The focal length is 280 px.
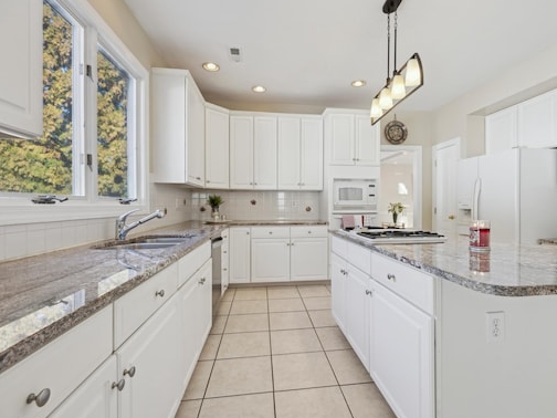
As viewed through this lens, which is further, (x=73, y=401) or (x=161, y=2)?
(x=161, y=2)

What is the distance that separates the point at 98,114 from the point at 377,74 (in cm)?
301

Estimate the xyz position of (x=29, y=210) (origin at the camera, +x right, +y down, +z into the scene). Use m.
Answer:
(-1.12, 0.01, 1.38)

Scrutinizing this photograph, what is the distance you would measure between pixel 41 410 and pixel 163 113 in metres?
2.73

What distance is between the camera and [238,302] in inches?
131

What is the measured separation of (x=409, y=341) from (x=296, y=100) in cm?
384

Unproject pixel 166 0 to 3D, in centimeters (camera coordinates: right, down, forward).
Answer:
(-87, -165, 232)

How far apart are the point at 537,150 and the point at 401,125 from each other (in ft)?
6.62

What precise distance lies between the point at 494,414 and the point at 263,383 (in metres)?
1.23

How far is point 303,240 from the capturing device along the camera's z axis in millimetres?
3877

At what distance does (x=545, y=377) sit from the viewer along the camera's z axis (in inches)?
42.9

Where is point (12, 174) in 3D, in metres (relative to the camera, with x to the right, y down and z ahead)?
(-1.18, -0.16, 1.38)

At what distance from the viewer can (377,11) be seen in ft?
7.58

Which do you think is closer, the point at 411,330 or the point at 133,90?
the point at 411,330

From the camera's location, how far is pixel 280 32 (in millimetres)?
2686

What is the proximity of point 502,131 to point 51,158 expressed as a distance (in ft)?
15.1

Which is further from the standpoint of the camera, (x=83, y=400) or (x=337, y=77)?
(x=337, y=77)

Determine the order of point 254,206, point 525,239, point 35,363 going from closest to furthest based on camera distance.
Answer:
point 35,363 → point 525,239 → point 254,206

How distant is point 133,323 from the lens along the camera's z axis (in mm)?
998

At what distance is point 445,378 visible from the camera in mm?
1059

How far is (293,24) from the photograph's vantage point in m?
2.56

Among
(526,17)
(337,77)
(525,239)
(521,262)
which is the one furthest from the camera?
(337,77)

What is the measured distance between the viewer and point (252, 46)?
2941 mm
